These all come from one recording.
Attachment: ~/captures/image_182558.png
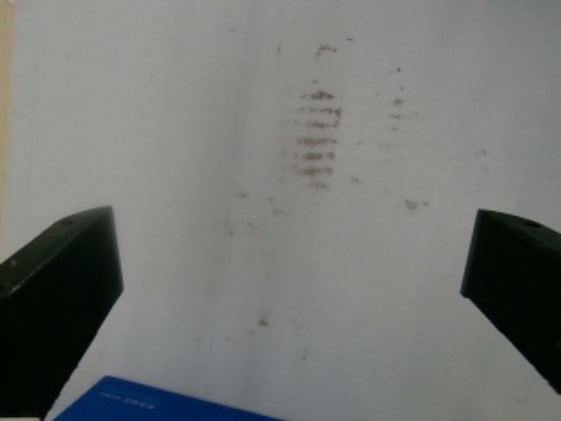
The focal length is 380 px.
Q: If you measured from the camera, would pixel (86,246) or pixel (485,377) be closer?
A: pixel (86,246)
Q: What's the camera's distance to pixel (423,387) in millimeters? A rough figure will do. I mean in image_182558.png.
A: 296
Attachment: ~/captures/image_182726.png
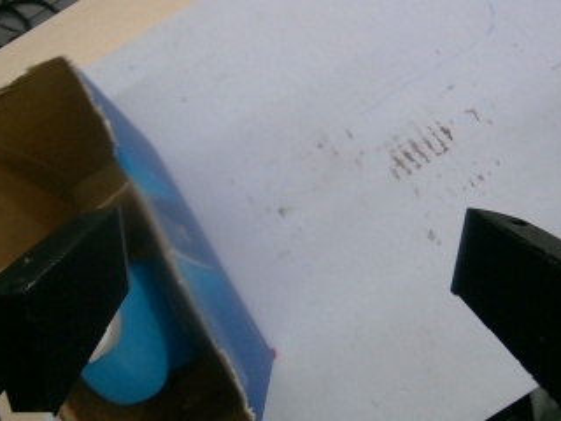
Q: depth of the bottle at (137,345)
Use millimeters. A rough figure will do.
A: 200
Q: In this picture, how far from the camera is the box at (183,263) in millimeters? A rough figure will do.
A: 218
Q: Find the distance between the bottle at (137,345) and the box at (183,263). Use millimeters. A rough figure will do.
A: 50
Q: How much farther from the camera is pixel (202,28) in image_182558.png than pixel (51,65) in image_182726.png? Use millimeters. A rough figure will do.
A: 65
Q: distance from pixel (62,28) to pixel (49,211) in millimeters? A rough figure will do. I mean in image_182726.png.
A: 247
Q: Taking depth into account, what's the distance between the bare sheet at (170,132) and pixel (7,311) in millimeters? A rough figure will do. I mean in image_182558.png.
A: 257
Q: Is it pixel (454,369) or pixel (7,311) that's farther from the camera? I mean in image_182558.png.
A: pixel (454,369)
